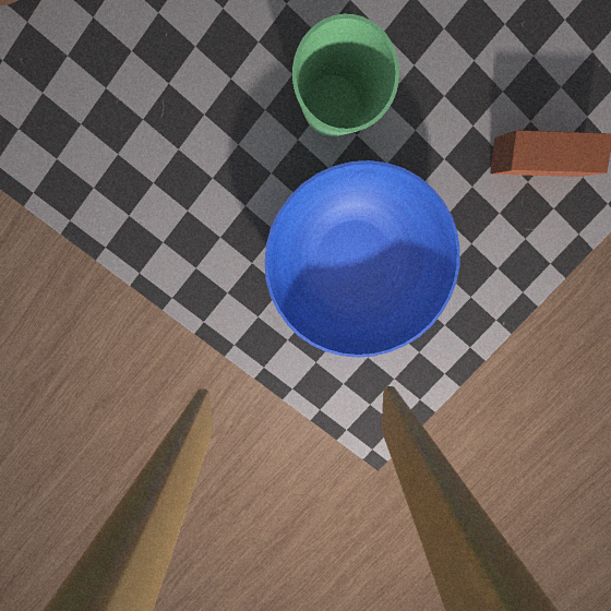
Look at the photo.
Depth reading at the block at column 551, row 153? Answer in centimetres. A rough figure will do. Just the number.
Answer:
37
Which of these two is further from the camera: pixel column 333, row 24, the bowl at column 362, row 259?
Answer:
bowl at column 362, row 259
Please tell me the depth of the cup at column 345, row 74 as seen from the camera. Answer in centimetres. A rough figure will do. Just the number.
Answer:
38
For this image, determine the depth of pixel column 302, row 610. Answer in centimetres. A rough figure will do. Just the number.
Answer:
169
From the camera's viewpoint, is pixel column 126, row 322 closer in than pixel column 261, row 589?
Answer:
Yes
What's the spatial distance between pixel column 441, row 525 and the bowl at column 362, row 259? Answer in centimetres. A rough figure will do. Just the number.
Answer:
36
